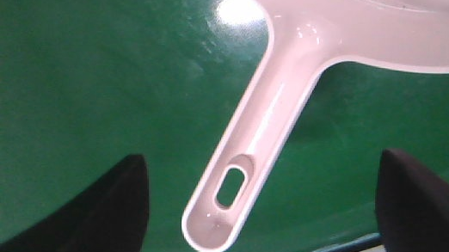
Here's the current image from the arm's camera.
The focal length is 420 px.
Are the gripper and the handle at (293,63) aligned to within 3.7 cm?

Yes.

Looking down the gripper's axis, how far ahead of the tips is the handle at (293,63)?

About 9.2 cm.

